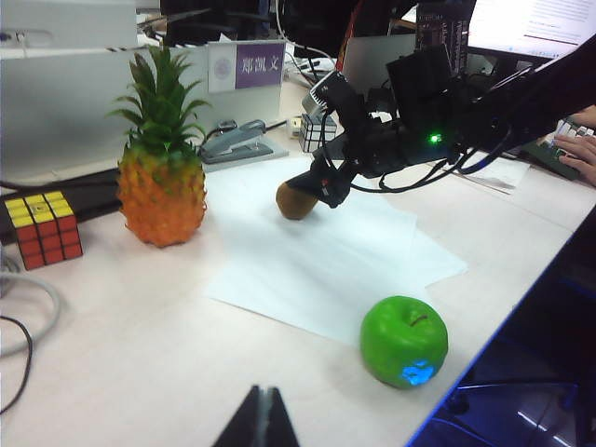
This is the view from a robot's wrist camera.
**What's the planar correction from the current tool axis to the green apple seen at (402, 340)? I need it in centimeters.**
Right by 9.0 centimeters; down by 18.3 centimeters.

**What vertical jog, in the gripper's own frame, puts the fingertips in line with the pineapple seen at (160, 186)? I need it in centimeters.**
Down by 11.1 centimeters.

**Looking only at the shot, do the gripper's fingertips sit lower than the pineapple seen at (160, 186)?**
Yes.

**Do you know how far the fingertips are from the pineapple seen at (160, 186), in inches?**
16.2 inches.

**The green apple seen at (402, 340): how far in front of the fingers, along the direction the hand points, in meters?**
0.205 meters.

